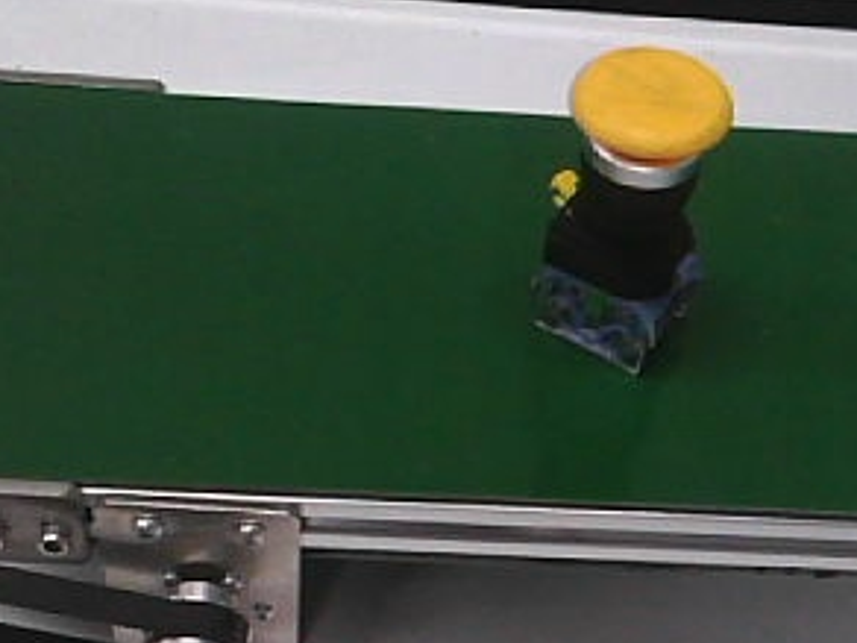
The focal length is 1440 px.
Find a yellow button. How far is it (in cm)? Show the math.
Position in the image: (653, 104)
Opposite edges: (573, 105), (732, 105)
Size in the image = 732 - 573 = 159 px
Physical size: about 3.6 cm
Depth = focal length * physical size / size in the image = 1440 * 3.6 / 159 = 32.6 cm
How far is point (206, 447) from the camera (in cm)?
35.0
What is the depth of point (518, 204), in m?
0.414
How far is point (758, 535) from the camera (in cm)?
35.3
